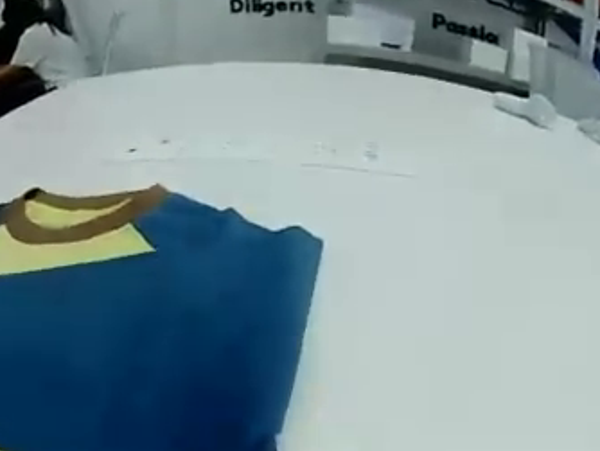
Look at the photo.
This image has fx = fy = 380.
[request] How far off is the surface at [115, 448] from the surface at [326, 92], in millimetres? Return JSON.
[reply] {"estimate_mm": 560}
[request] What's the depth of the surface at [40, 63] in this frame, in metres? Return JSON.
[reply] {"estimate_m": 1.516}
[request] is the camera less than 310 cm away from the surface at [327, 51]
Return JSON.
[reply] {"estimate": true}
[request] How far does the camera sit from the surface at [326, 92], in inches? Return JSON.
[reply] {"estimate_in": 22.5}
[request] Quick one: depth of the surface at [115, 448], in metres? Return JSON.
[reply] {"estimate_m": 0.104}
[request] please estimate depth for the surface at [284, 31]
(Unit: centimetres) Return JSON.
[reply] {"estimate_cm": 224.8}
